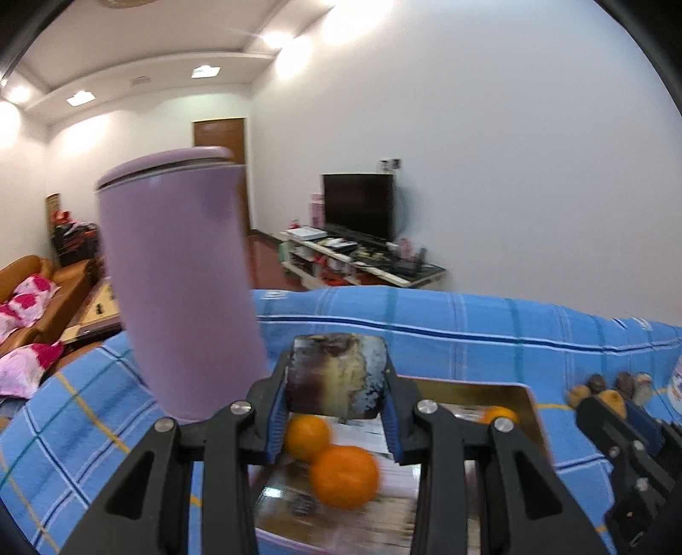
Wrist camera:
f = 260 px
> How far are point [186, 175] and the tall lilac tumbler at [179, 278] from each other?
6.8 centimeters
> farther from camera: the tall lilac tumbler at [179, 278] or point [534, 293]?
Point [534, 293]
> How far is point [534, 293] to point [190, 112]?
466.8 centimeters
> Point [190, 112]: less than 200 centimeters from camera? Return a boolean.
False
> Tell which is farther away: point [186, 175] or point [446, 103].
Point [446, 103]
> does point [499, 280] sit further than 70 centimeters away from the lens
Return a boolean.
True
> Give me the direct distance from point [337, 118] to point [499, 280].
179.9 centimeters
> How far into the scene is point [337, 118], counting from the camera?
189.1 centimeters
